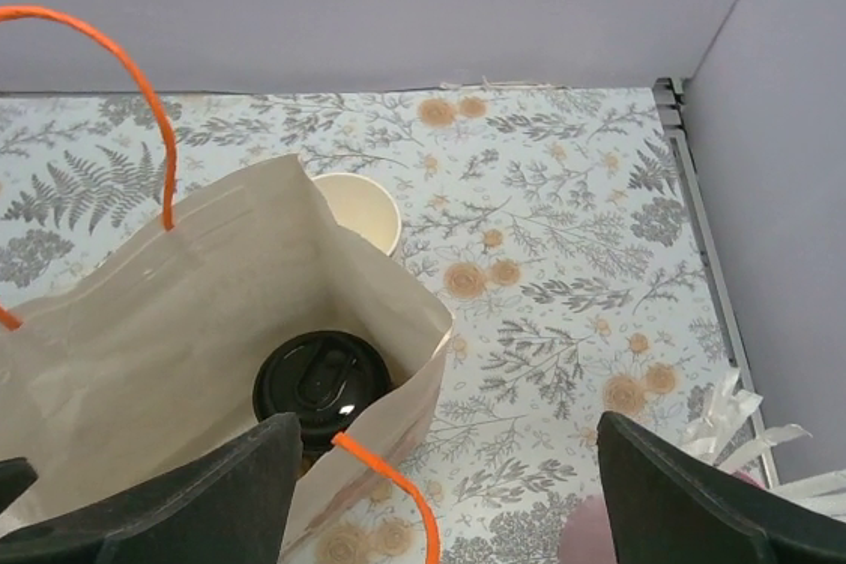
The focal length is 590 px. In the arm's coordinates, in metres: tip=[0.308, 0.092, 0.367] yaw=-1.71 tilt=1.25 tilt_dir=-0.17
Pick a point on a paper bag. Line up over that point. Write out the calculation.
Paper bag: at (123, 376)
Going straight down, the gripper lands at: (417, 539)
Error right in the picture ≈ -0.169 m
Error up in the picture ≈ 0.071 m
Picture right, in the arm's axes = (cos(yaw), sin(yaw)) = (cos(-1.71), sin(-1.71)) = (-0.139, -0.990)
Picture up, in the arm's axes = (-sin(yaw), cos(yaw)) = (0.990, -0.139)
Move = error right × picture right + error up × picture up = -0.169 × (-0.139, -0.990) + 0.071 × (0.990, -0.139) = (0.094, 0.157) m
Target = tip + move = (0.308, 0.092) + (0.094, 0.157) = (0.402, 0.249) m
Distance to move = √(0.094² + 0.157²) = 0.183 m
Lined up to begin with (within 0.02 m)? 0.183 ≥ 0.02, so no
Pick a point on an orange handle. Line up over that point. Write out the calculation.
Orange handle: at (3, 14)
Going straight down, the gripper lands at: (417, 539)
Error right in the picture ≈ -0.150 m
Error up in the picture ≈ 0.141 m
Picture right, in the arm's axes = (cos(yaw), sin(yaw)) = (cos(-1.71), sin(-1.71)) = (-0.139, -0.990)
Picture up, in the arm's axes = (-sin(yaw), cos(yaw)) = (0.990, -0.139)
Move = error right × picture right + error up × picture up = -0.150 × (-0.139, -0.990) + 0.141 × (0.990, -0.139) = (0.160, 0.129) m
Target = tip + move = (0.308, 0.092) + (0.160, 0.129) = (0.468, 0.221) m
Distance to move = √(0.160² + 0.129²) = 0.206 m
Lined up to begin with (within 0.02 m)? 0.206 ≥ 0.02, so no
